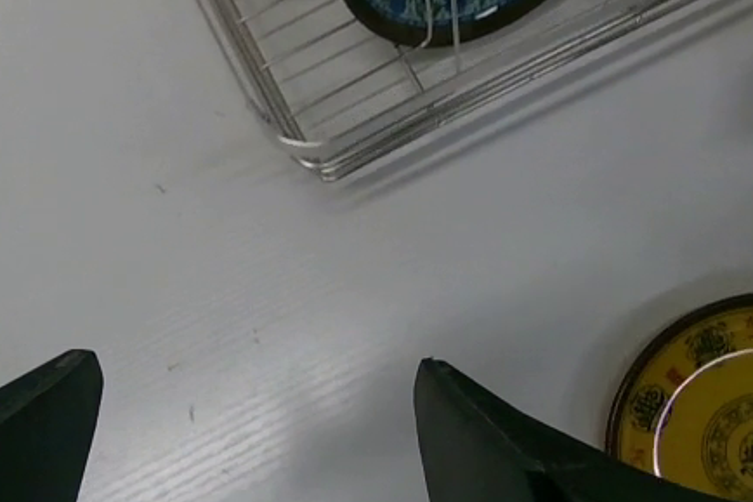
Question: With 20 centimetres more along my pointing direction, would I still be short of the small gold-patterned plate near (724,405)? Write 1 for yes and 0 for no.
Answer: 0

